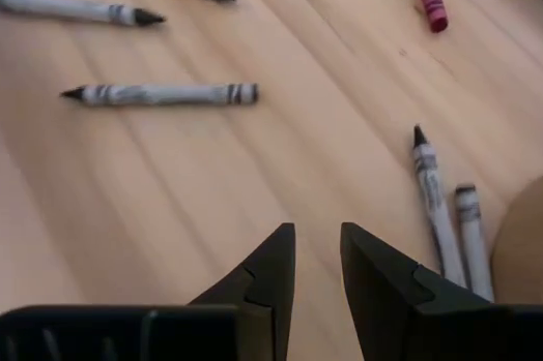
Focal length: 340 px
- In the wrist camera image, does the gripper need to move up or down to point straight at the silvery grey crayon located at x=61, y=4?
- Up.
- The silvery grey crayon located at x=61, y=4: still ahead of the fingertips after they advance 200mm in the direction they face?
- Nope.
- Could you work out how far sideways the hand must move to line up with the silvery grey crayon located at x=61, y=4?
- 127mm to the left.
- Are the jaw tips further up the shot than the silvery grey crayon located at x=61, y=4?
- Nope.
